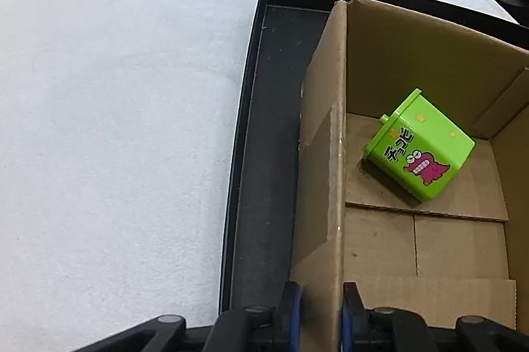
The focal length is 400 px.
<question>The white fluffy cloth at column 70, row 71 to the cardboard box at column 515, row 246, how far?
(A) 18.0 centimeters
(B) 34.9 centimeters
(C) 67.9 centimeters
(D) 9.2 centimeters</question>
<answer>B</answer>
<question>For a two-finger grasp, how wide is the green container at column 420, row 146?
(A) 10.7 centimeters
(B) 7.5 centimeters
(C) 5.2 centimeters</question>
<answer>C</answer>
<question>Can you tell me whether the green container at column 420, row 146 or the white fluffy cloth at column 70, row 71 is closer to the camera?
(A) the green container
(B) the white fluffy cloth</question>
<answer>A</answer>
